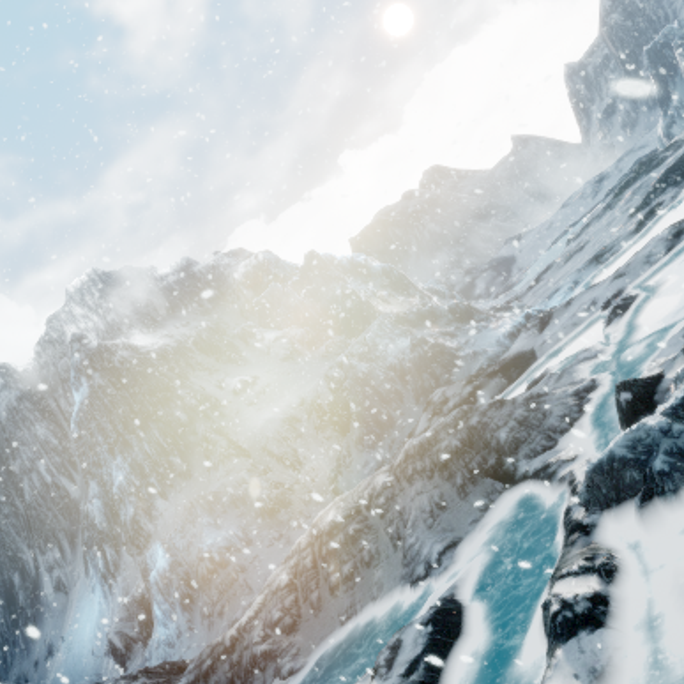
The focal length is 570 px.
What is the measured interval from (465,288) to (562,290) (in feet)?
171

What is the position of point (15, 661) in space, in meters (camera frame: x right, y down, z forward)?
(-21.39, 20.41, 39.71)

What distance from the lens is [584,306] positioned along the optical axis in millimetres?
19054

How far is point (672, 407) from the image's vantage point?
7.86 meters

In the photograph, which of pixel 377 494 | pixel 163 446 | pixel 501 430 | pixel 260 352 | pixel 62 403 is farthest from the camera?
pixel 62 403

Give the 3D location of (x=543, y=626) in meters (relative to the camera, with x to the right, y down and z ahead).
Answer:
(2.27, 3.16, 7.04)

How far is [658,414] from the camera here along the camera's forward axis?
26.2ft

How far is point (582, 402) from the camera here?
469 inches

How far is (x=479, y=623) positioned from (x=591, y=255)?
25086 mm

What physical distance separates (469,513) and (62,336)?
1904 inches

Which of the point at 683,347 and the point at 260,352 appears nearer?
the point at 683,347

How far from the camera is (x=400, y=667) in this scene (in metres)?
8.26

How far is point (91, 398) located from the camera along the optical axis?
124 ft

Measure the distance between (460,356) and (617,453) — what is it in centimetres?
1814

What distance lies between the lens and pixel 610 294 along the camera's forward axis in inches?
713

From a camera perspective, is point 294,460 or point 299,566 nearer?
point 299,566

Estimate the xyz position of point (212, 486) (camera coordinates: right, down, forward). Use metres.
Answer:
(-6.53, 7.02, 29.52)

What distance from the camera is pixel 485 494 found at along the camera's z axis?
38.6 ft

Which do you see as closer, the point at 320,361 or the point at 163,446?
the point at 163,446

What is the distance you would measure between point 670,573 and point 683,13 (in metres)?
91.9

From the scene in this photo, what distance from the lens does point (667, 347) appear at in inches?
422

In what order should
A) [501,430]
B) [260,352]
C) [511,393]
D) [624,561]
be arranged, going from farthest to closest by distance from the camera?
[260,352] > [511,393] > [501,430] > [624,561]

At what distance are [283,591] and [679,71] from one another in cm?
5020
